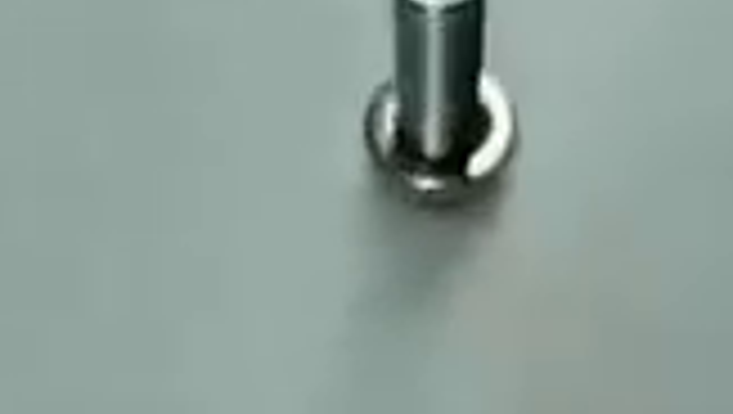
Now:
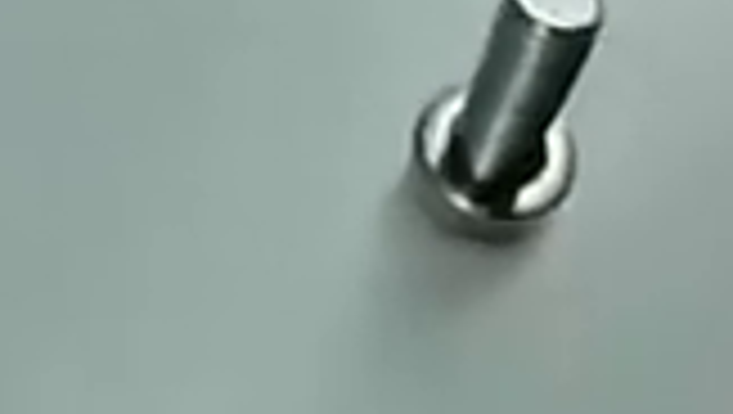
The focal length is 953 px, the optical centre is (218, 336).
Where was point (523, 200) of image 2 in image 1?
[477, 163]
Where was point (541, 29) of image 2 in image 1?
[434, 11]
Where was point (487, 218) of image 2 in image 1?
[450, 187]
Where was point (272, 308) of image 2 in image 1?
[274, 325]
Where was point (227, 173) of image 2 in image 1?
[205, 216]
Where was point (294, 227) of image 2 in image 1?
[277, 247]
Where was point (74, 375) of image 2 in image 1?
out of view
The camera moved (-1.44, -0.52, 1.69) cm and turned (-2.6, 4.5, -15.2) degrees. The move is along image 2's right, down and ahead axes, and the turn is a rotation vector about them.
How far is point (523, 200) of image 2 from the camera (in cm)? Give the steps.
Same point in image 1: (477, 163)
Lens distortion: too large to triangulate
Estimated depth ≈ 19.9 cm
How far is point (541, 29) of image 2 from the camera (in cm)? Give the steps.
Same point in image 1: (434, 11)
Lens distortion: too large to triangulate
Estimated depth ≈ 15.6 cm
